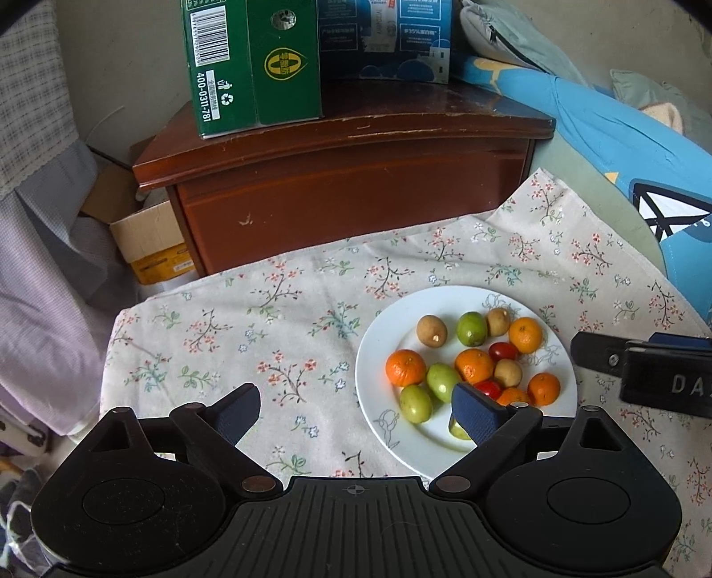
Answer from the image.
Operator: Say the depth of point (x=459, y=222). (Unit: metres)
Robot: I'd say 0.416 m.
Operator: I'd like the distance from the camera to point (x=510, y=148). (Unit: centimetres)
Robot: It's about 36.0 cm away.
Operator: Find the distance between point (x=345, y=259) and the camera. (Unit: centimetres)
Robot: Its depth is about 37.0 cm.
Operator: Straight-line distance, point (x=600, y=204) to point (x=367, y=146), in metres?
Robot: It comes to 0.285 m.
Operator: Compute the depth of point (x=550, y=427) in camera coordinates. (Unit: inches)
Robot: 3.2 in or so.
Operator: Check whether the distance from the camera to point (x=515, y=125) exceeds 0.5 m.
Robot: no
